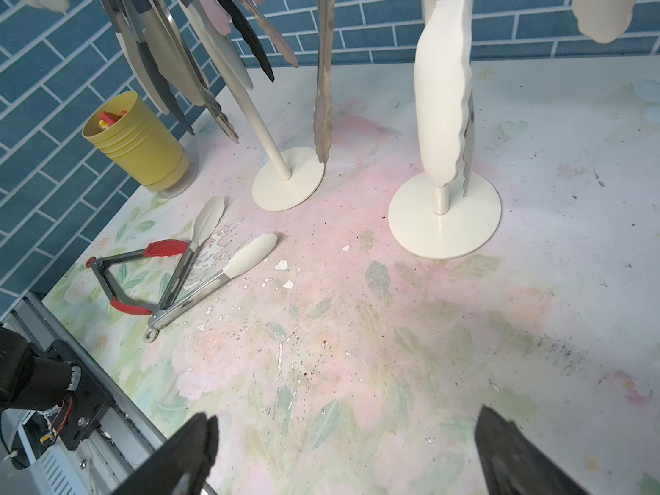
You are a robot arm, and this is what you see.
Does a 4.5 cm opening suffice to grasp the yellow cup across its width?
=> No.
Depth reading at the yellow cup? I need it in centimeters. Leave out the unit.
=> 50.6
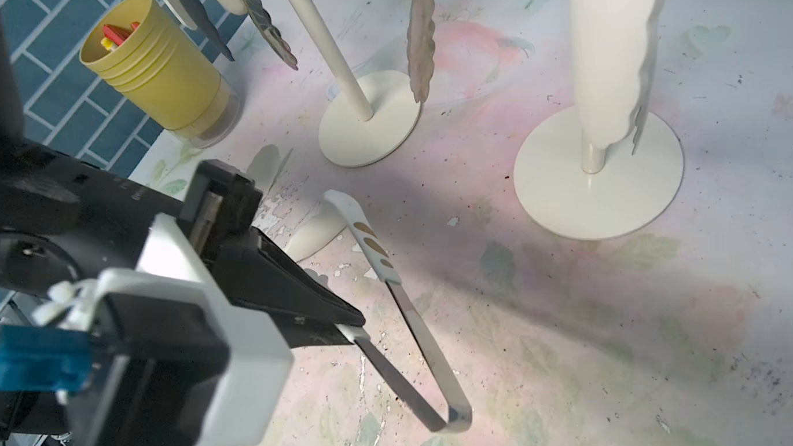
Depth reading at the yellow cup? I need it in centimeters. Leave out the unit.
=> 48.9
